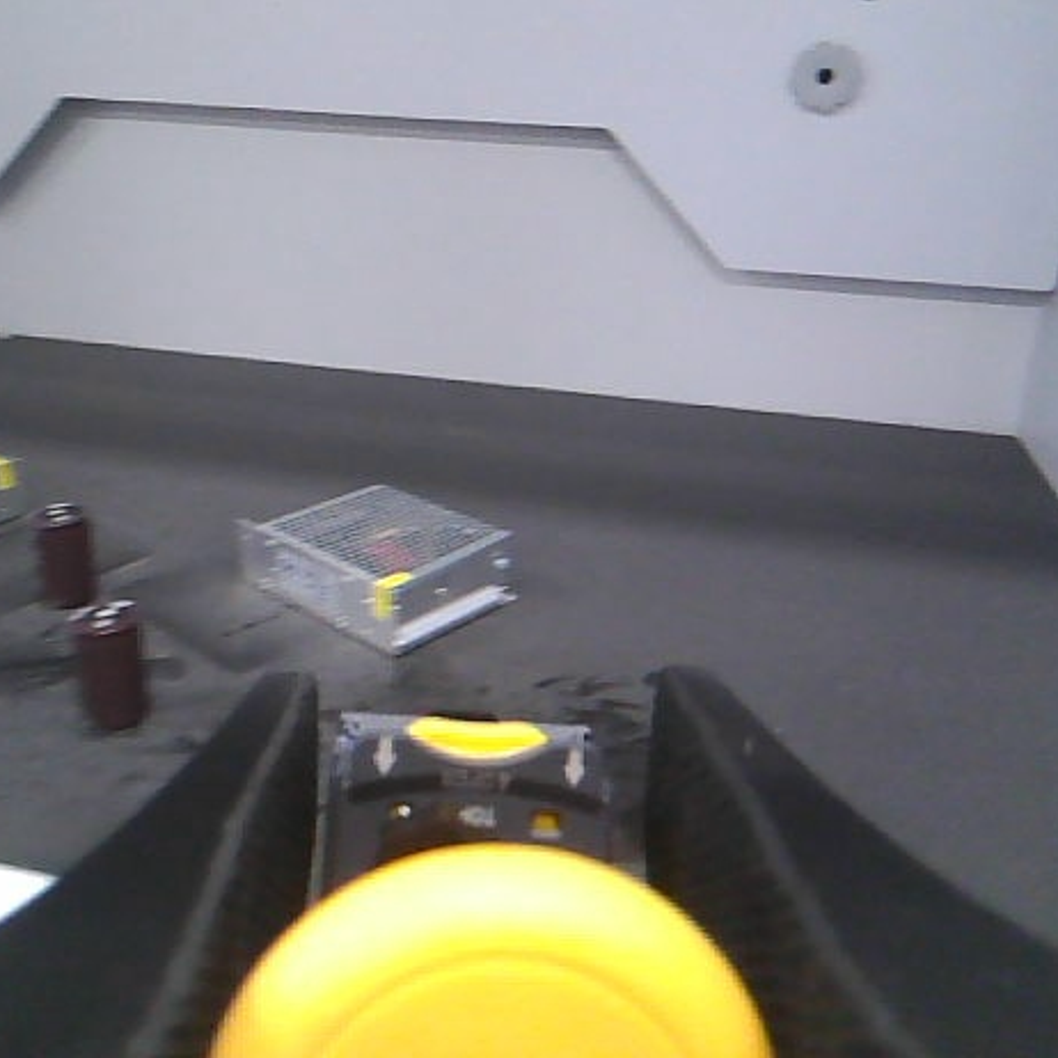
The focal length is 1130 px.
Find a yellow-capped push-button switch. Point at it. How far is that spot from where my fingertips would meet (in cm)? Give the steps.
Where the fingertips would meet: pixel (484, 754), depth ≈ 12.0 cm
Yellow-capped push-button switch: pixel (456, 738), depth ≈ 11.6 cm
Ahead = object depth − fingertip depth = 11.6 − 12.0 = -0.4 cm
Right of the fingertips ≈ -0.3 cm
Down from the fingertips ≈ -0.3 cm
Total distance = √(ahead² + right² + down²) = √((-0.4)² + (-0.3)² + (-0.3)²) = 0.6 cm
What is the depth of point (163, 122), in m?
1.081
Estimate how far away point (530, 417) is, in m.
0.992
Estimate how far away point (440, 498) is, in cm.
80.7
